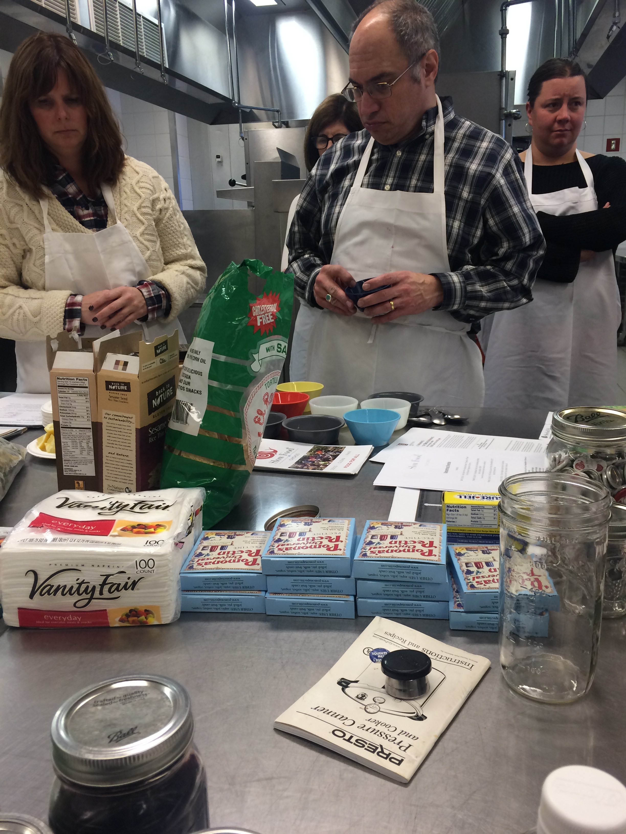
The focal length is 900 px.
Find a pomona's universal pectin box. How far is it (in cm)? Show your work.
Position in the image: (310, 547)
Edge pixels: (263, 552), (353, 543)
Size in the image = √((353 - 263)² + (552 - 543)²) = 90 px
True size ≈ 8.6 cm
Distance from the camera = focal length × true size / size in the image = 900 × 8.6 / 90 = 86.0 cm
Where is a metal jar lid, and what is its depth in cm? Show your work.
Position in the image: (122, 730)
Edge pixels: (53, 755), (190, 706)
Size in the image = √((190 - 53)² + (755 - 706)²) = 145 px
True size ≈ 8.7 cm
Distance from the camera = focal length × true size / size in the image = 900 × 8.7 / 145 = 54.0 cm
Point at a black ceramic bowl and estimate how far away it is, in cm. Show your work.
Position in the image: (314, 429)
Edge pixels: (284, 427), (344, 425)
Size in the image = √((344 - 284)² + (427 - 425)²) = 60 px
True size ≈ 9.1 cm
Distance from the camera = focal length × true size / size in the image = 900 × 9.1 / 60 = 136.5 cm
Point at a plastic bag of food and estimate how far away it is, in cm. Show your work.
Position in the image: (228, 385)
Edge pixels: (206, 528), (261, 263)
Size in the image = √((261 - 206)² + (528 - 263)²) = 271 px
True size ≈ 31.1 cm
Distance from the camera = focal length × true size / size in the image = 900 × 31.1 / 271 = 103.3 cm
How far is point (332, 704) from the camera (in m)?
0.715
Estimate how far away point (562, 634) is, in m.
0.766
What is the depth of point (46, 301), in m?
1.689
